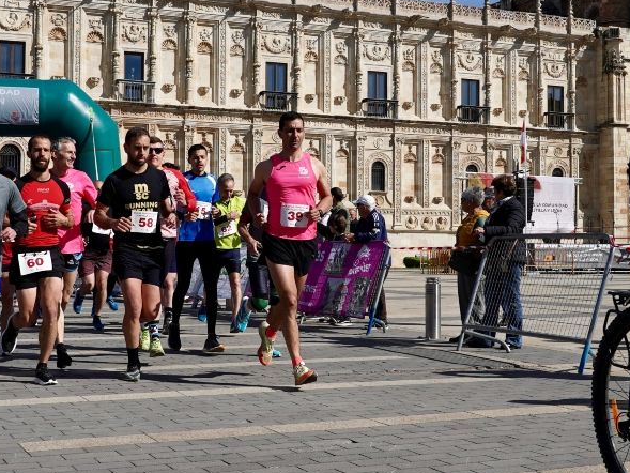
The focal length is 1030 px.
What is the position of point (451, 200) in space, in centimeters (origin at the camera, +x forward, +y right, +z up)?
(5124, 680, 179)

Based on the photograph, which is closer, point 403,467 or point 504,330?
point 403,467

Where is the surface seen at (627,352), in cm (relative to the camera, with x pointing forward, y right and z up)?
(431, 130, -48)

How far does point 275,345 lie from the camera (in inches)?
445

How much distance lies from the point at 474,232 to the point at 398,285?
17817mm

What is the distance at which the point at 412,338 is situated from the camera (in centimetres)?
1211

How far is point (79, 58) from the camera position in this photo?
44087 millimetres

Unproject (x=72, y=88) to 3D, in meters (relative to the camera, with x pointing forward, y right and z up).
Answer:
(21.12, -4.99, 3.05)

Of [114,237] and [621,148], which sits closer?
[114,237]

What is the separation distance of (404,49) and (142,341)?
41514 mm

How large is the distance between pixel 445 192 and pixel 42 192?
1717 inches

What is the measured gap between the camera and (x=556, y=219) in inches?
1882

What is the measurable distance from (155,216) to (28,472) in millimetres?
3957

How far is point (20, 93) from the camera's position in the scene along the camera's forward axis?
20.9 meters

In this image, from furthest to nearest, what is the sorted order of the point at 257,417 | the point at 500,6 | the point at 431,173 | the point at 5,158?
the point at 500,6 > the point at 431,173 > the point at 5,158 > the point at 257,417

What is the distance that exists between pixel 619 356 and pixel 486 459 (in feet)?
3.79

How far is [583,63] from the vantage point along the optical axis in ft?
181

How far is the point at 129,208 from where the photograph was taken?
28.6ft

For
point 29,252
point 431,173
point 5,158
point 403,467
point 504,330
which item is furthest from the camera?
point 431,173

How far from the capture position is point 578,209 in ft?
177

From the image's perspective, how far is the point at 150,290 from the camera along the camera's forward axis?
9210 mm

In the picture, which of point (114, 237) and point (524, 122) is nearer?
point (114, 237)

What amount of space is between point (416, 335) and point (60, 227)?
5.73 m
